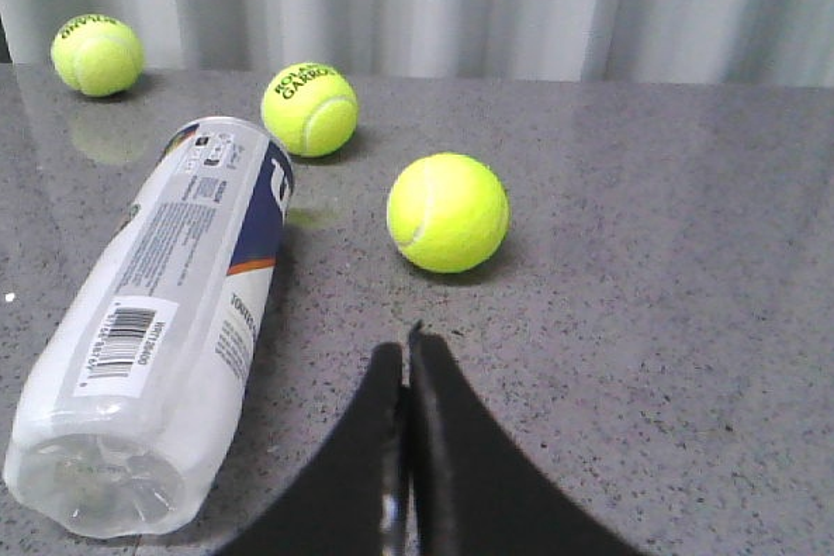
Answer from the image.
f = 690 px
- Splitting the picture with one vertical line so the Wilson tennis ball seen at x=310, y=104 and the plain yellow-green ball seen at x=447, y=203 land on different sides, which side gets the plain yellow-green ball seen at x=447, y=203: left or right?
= right
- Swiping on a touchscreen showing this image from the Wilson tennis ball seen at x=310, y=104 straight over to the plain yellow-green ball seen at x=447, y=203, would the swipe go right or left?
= right
